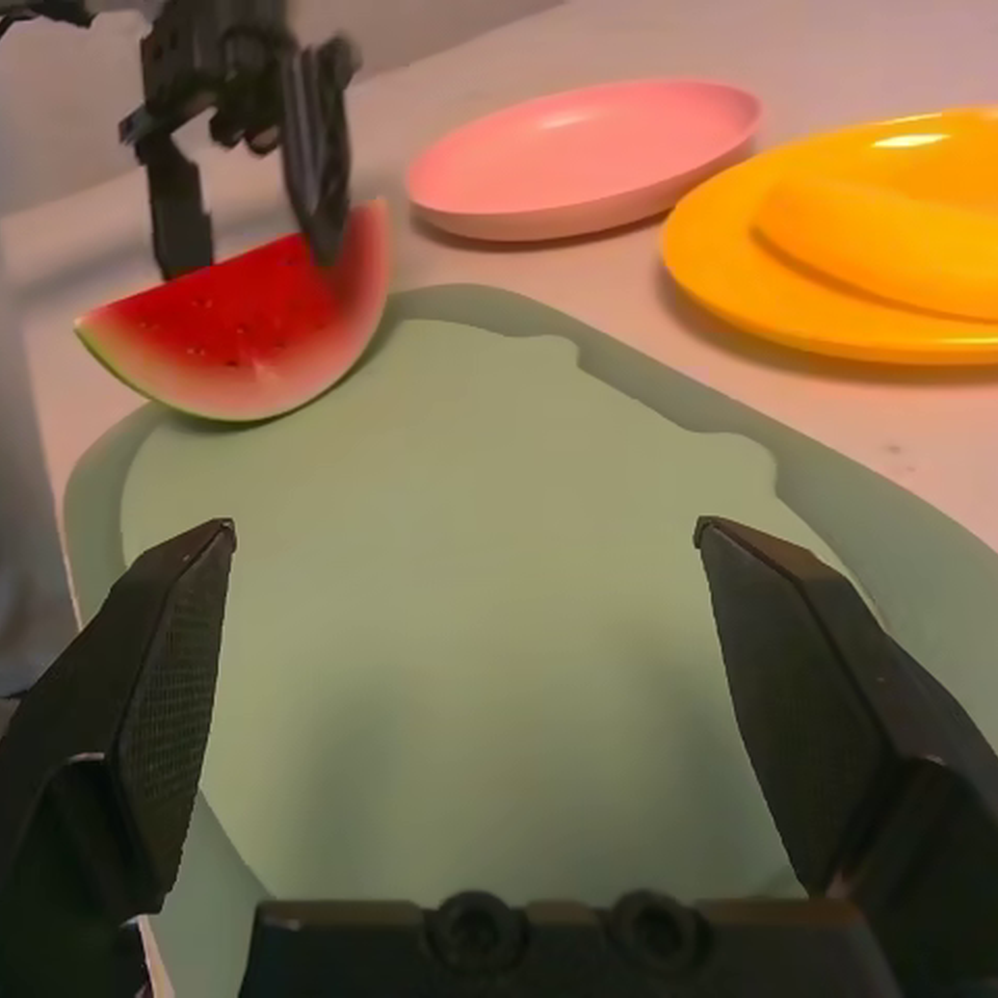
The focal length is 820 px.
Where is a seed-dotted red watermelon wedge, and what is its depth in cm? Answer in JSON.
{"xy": [246, 337], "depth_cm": 32.3}
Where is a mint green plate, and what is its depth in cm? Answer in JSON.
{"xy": [477, 695], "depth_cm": 21.0}
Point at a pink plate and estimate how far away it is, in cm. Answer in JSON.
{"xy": [597, 156], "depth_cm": 44.0}
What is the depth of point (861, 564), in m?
0.21
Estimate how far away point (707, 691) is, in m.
0.19
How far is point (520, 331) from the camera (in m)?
0.33
